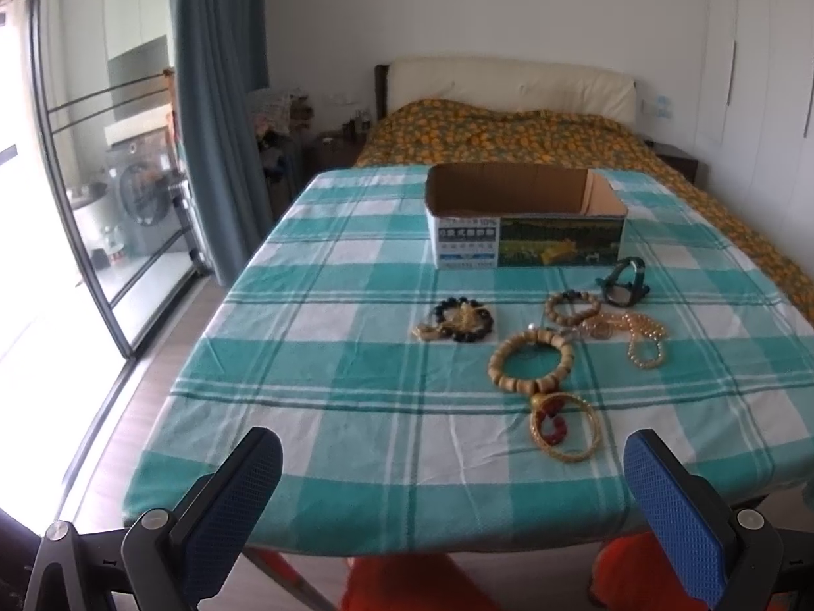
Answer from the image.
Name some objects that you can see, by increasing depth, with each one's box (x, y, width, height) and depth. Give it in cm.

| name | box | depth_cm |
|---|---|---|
| gold bangle | [530, 392, 71, 72] | 35.6 |
| wooden bead bracelet | [488, 328, 113, 135] | 36.7 |
| gold bangle | [488, 329, 86, 68] | 36.7 |
| gold bangle | [544, 290, 57, 37] | 47.6 |
| black wristwatch | [597, 257, 53, 51] | 50.2 |
| cardboard box | [425, 163, 202, 106] | 71.0 |
| washing machine | [107, 129, 75, 128] | 181.0 |

